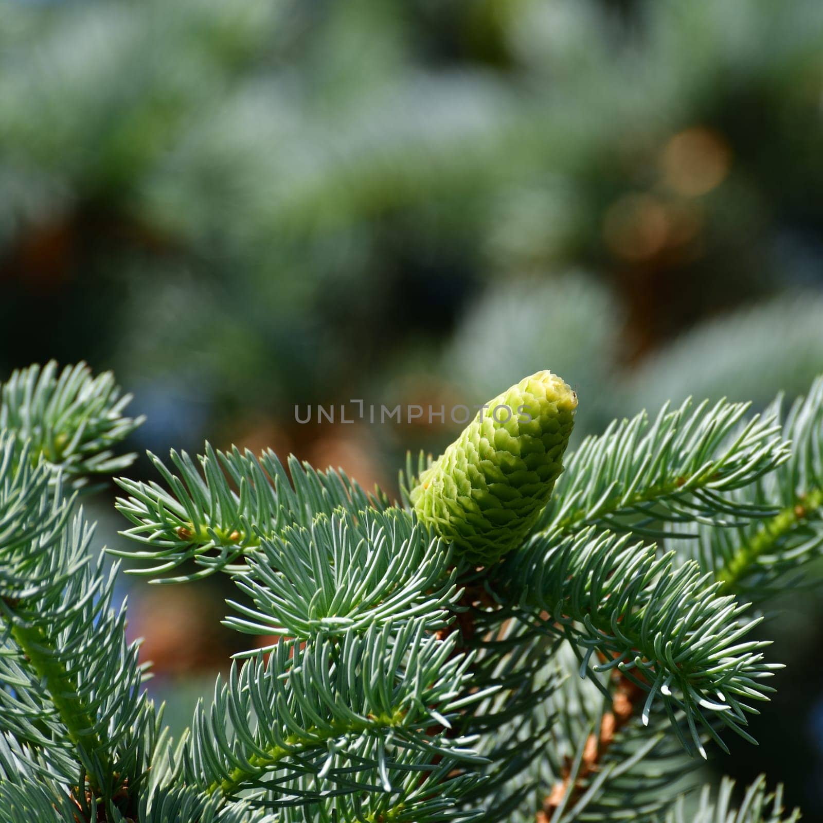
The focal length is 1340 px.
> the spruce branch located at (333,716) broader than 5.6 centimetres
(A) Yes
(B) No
B
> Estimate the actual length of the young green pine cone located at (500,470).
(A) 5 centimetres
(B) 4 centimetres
A
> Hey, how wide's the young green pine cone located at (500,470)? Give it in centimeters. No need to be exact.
3 centimetres
